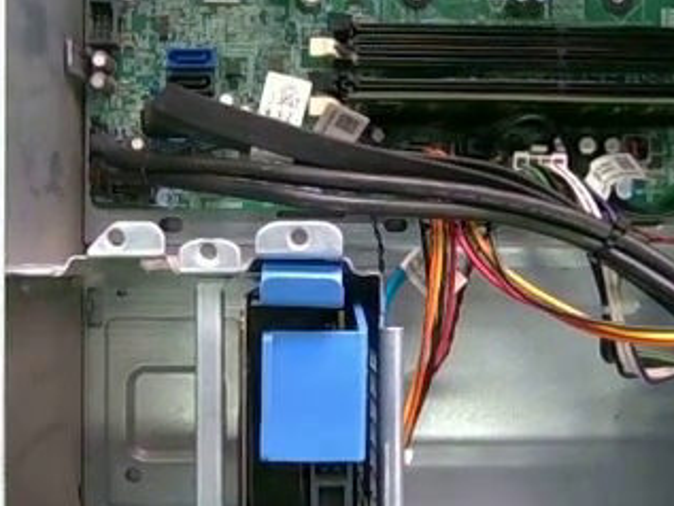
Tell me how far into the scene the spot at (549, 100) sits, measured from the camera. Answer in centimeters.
28.4 cm.

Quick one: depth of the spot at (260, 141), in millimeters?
239 mm.

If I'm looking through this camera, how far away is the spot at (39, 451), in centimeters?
25.1 cm.

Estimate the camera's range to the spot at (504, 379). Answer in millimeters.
327 mm.

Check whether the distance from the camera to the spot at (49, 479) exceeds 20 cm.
Yes.

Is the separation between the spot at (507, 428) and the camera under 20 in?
Yes.

